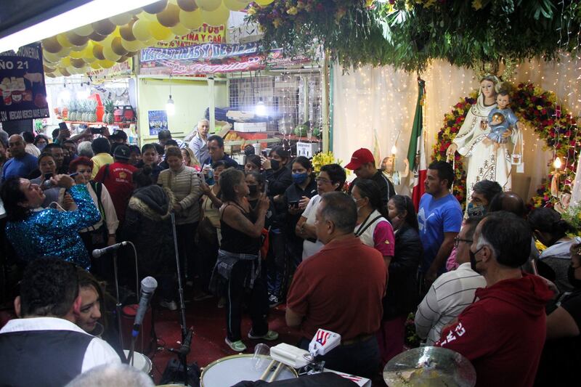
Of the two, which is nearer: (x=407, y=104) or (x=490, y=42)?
(x=490, y=42)

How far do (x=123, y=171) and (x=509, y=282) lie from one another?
4339mm

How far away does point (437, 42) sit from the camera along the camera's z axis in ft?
17.1

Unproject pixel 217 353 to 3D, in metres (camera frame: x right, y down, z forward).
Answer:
(-0.65, 1.42, 4.35)

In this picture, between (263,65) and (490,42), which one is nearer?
(490,42)

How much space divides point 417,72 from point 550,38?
89.8 inches

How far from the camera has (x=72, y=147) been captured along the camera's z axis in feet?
24.0

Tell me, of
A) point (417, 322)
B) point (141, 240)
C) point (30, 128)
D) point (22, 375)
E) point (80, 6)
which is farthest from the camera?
point (30, 128)

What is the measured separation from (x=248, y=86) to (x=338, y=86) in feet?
13.5

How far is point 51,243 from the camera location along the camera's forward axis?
3.68 meters

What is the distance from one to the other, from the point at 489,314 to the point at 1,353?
1754mm

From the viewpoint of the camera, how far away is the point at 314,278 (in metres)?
2.54

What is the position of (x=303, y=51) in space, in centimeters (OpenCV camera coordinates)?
(16, -181, 629)

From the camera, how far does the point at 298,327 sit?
2.71m

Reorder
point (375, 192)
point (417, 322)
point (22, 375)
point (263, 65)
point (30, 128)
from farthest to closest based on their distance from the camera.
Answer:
point (30, 128) > point (263, 65) > point (375, 192) > point (417, 322) > point (22, 375)

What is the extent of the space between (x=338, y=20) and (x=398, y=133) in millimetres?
2623

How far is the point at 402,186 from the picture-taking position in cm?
731

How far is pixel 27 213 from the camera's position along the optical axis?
3684 mm

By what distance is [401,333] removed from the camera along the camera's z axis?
384 cm

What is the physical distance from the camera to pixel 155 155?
6125mm

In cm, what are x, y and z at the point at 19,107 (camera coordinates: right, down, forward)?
(-269, -86, 488)

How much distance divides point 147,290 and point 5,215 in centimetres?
227
